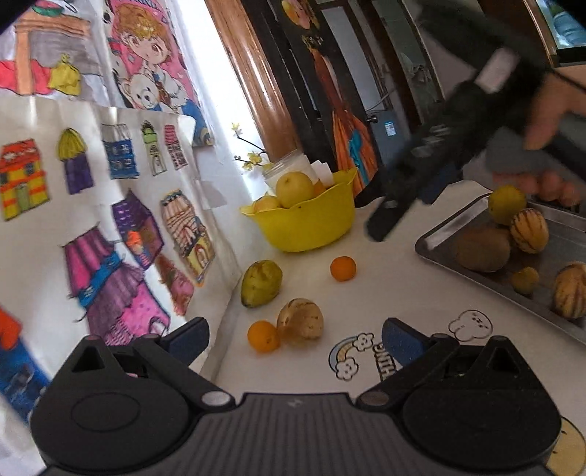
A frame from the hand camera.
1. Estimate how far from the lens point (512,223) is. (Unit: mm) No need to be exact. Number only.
237
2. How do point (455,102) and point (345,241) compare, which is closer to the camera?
point (455,102)
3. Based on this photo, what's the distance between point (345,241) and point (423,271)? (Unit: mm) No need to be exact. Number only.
173
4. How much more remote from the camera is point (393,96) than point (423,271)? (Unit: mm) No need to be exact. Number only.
1698
